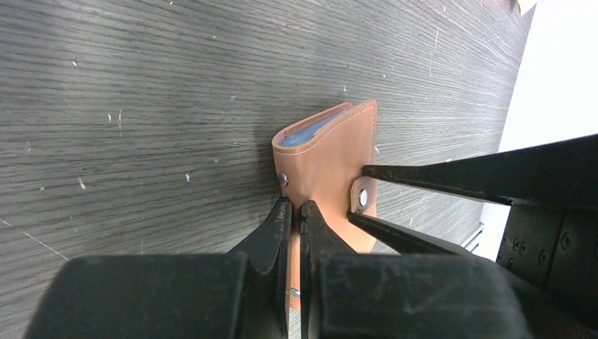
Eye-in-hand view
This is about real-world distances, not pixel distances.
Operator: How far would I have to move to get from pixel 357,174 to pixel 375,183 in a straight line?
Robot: 2.2 cm
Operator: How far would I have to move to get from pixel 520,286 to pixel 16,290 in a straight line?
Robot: 16.5 cm
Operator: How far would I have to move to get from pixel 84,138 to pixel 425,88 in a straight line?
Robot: 24.8 cm
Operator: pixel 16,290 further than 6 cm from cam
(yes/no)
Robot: yes
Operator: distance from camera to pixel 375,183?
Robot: 18.8 cm
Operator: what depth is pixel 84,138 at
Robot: 9.1 cm
